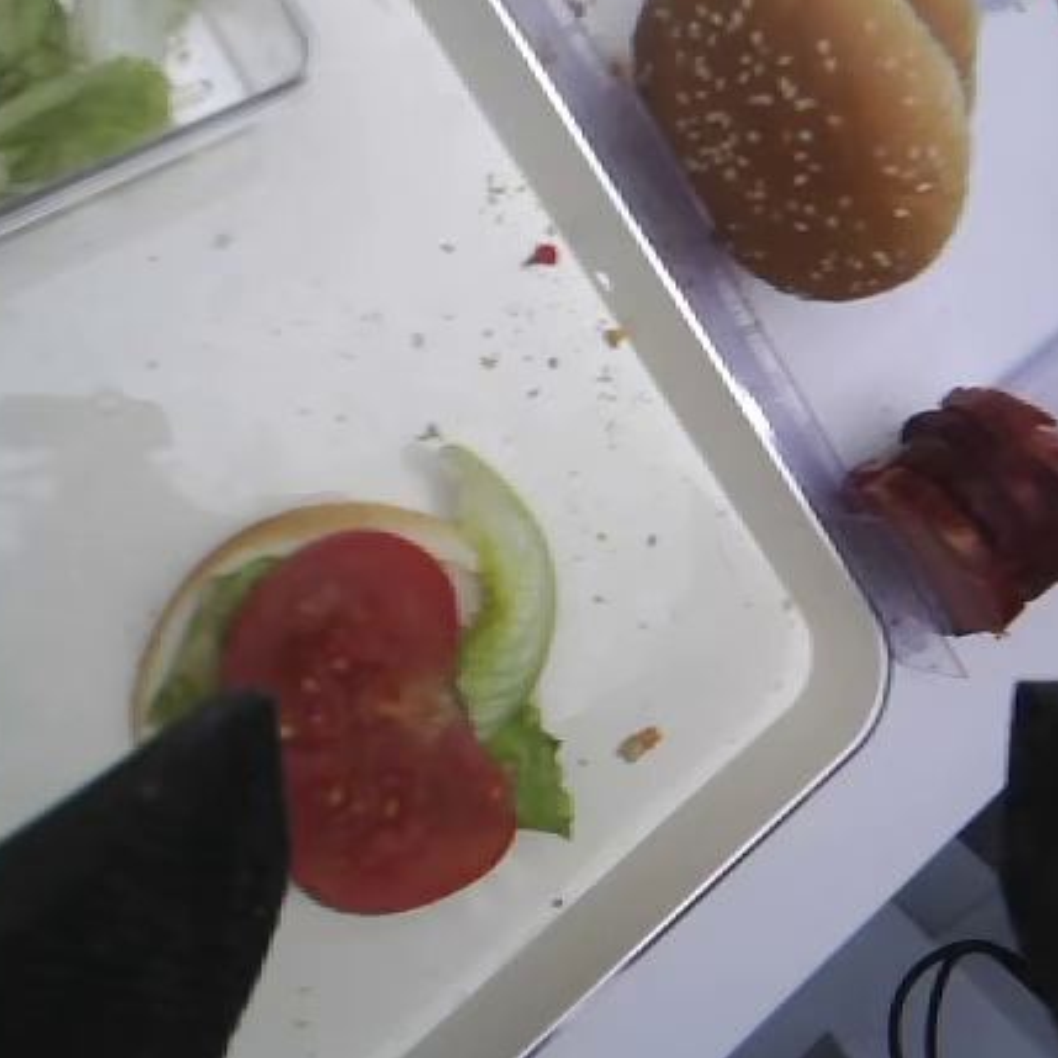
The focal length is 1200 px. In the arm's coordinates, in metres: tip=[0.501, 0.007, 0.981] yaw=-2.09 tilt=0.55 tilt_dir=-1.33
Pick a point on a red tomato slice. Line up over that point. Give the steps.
Red tomato slice: at (348, 635)
Where the gripper would land: (342, 614)
Error right in the image: about 0.002 m
Error up in the image: about -0.005 m
Image right, in the arm's axes = (cos(yaw), sin(yaw)) = (cos(-2.09), sin(-2.09)) = (-0.496, -0.868)
Image up, in the arm's axes = (-sin(yaw), cos(yaw)) = (0.868, -0.496)
Move = error right * image right + error up * image up = 0.002 * (-0.496, -0.868) + (-0.005) * (0.868, -0.496) = (-0.005, 0.001) m
Target = tip + move = (0.501, 0.007) + (-0.005, 0.001) = (0.496, 0.008) m
Length of the move = sqrt((-0.005)^2 + 0.001^2) = 0.005 m
Lined up before the move (within 0.02 m)? 0.005 < 0.02, so yes
